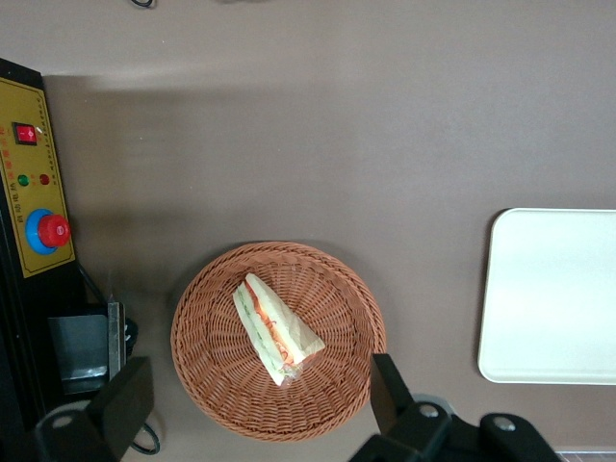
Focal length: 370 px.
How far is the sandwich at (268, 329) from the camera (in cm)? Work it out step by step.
Actual size ≈ 6.6 cm
Opposite edges: (253, 345), (290, 309)
Apparent size = sqrt((290 - 253)^2 + (345 - 309)^2) = 52 px
Depth = focal length * actual size / apparent size = 370 * 6.6 / 52 = 47.0 cm
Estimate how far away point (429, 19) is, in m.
0.48
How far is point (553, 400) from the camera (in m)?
0.58
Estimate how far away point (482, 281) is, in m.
0.55
